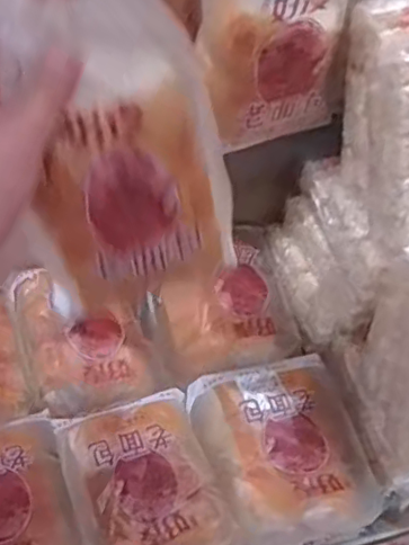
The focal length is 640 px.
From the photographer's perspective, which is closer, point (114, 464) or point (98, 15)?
point (98, 15)

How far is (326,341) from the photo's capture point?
772 mm

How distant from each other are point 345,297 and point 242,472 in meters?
0.23

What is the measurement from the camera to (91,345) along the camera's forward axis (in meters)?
0.70

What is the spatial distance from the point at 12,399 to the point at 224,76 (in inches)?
15.10

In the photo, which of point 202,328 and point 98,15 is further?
point 202,328

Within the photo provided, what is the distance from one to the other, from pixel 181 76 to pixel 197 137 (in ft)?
0.13

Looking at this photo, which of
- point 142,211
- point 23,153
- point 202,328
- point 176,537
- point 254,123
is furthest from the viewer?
point 202,328

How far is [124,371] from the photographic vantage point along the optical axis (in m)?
0.70

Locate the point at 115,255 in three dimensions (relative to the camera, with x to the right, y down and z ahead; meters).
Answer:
(-0.064, -0.010, 0.469)

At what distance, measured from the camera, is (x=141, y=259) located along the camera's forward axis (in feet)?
1.57

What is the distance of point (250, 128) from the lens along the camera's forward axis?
672 millimetres

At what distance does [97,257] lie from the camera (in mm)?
468

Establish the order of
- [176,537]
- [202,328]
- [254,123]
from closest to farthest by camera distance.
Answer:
[176,537] < [254,123] < [202,328]

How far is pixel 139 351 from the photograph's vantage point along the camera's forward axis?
72.6 centimetres

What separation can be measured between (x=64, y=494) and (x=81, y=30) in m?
0.43

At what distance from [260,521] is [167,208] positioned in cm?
34.7

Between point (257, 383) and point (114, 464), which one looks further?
point (257, 383)

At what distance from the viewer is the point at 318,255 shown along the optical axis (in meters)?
0.76

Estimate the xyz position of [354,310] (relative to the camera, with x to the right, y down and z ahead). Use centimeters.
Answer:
(16.4, 4.5, 72.5)

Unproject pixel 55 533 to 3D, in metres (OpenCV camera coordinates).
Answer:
(-0.144, 0.252, 0.583)

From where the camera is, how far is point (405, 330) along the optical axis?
0.61 m

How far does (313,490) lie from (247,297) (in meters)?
0.24
